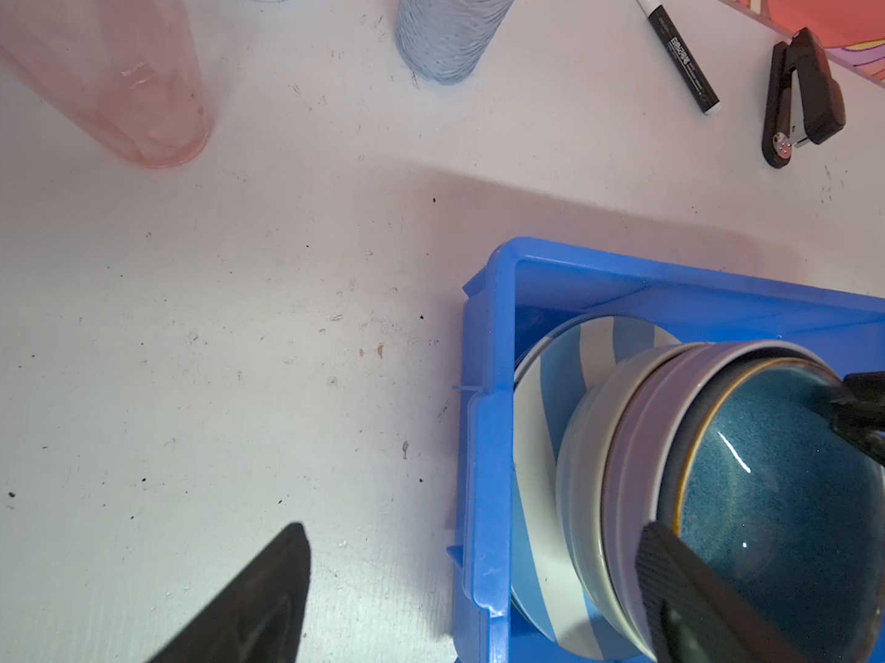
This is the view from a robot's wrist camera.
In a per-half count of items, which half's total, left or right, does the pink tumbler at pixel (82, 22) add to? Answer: Left
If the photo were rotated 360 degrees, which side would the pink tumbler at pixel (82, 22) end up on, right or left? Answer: Left
